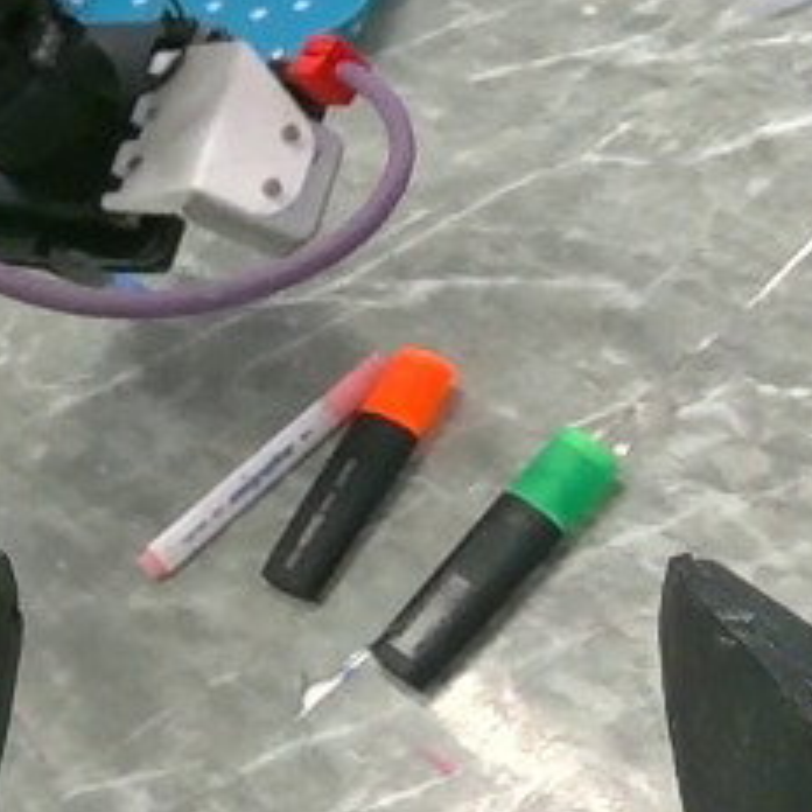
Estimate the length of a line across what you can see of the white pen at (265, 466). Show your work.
Actual span ≈ 12.4 cm
Endpoints: (145, 573), (387, 359)
Span in the image = √((387 − 145)² + (573 − 359)²) = 323 px
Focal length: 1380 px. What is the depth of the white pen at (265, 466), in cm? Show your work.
Distance from the camera = focal length × actual span ÷ span in the image = 1380 × 12.4 ÷ 323 = 53.0 cm
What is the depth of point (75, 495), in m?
0.554
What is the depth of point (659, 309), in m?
0.526
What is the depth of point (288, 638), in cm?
48.5
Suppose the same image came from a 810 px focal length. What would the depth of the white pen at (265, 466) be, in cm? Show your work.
Distance from the camera = focal length × actual span ÷ span in the image = 810 × 12.4 ÷ 323 = 31.1 cm
